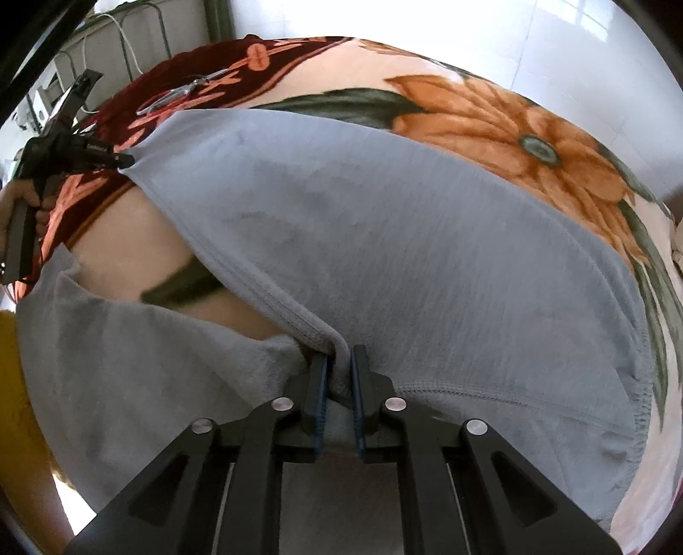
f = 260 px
(1) For this image, determine the depth of pixel (343, 101). A rough figure will do.
Solution: 29 cm
(2) For this image, determine the depth of pixel (486, 337). A rough figure will do.
Solution: 12 cm
(3) For this image, determine the depth of pixel (474, 344). A rough figure will do.
Solution: 11 cm
(4) For this image, determine the depth of pixel (190, 243). A rough figure will do.
Solution: 15 cm
(5) For this image, determine the depth of pixel (216, 379). A rough figure will do.
Solution: 11 cm
(6) For this image, determine the depth of pixel (398, 166). A rough figure will do.
Solution: 19 cm
(7) Tell me the distance between the camera and pixel (372, 178). A rough figure will do.
Solution: 18 cm
(8) distance from pixel (372, 178) to pixel (474, 344)? A rough figure will do.
Solution: 13 cm
